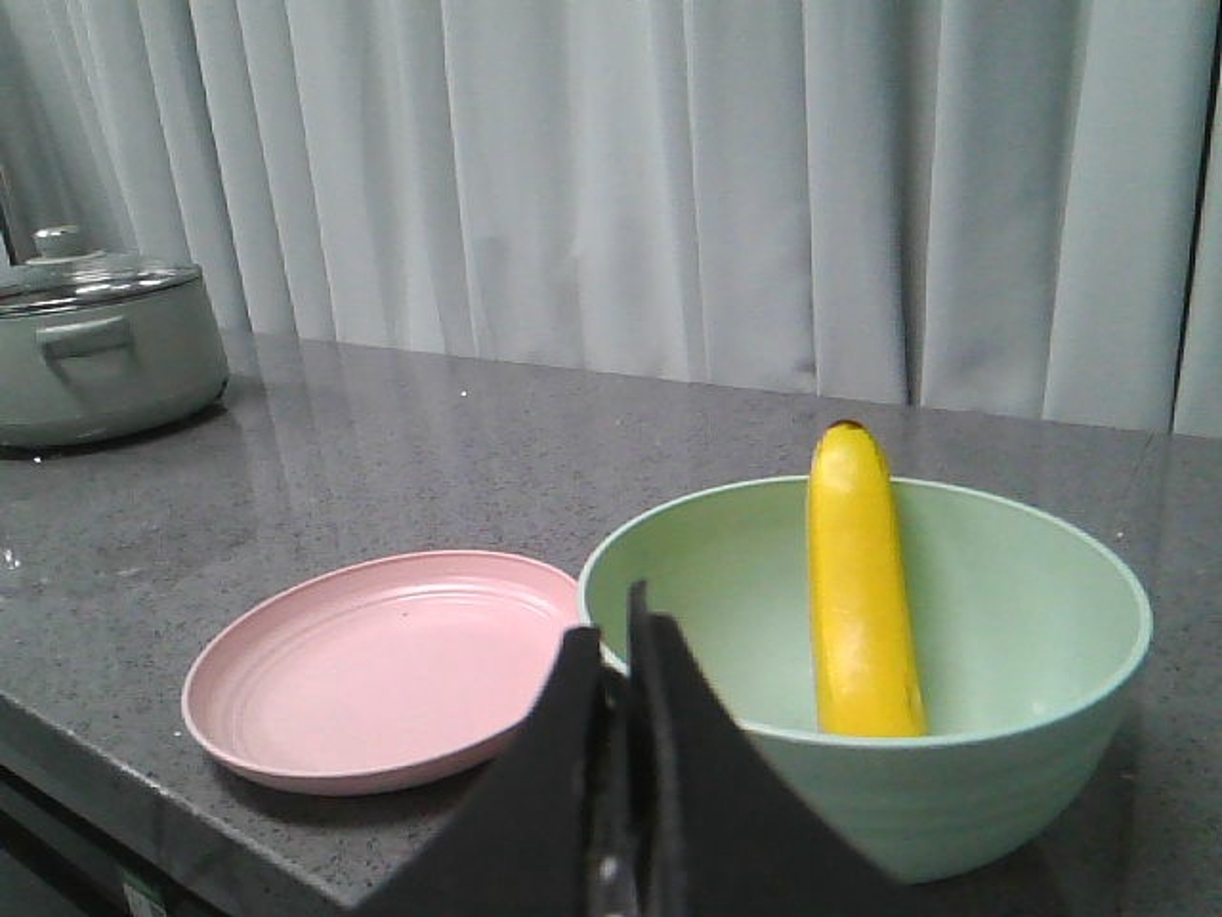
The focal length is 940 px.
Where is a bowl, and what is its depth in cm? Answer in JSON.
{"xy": [993, 767], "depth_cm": 26.9}
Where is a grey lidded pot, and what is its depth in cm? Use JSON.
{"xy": [96, 352], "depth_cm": 87.7}
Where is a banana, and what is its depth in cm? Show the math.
Location: (860, 595)
Endpoints: (810, 587), (905, 576)
Size in pixels = √((905 - 810)² + (587 - 576)²) = 96 px
True size ≈ 3.9 cm
Depth = focal length · true size / size in pixels = 940 · 3.9 / 96 = 38.2 cm
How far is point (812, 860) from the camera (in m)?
0.067
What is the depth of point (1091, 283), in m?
0.722
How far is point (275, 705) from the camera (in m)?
0.466
